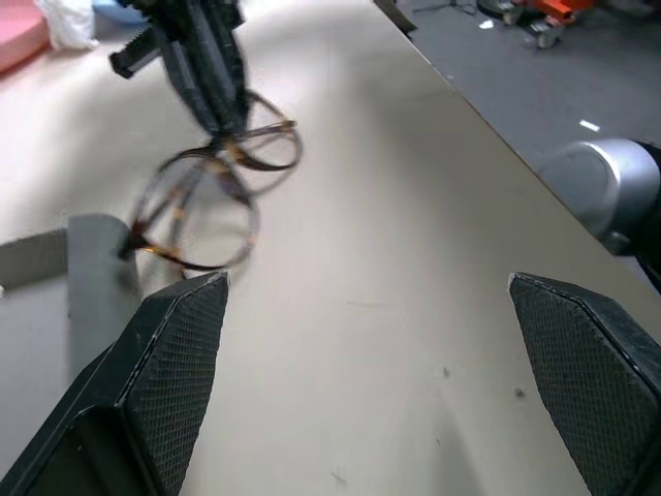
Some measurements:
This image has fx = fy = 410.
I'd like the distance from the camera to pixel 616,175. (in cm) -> approx. 29.6 centimeters
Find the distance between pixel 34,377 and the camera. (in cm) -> approx. 16.5 centimeters
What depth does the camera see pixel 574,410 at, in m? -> approx. 0.075 meters
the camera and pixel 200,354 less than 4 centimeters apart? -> no
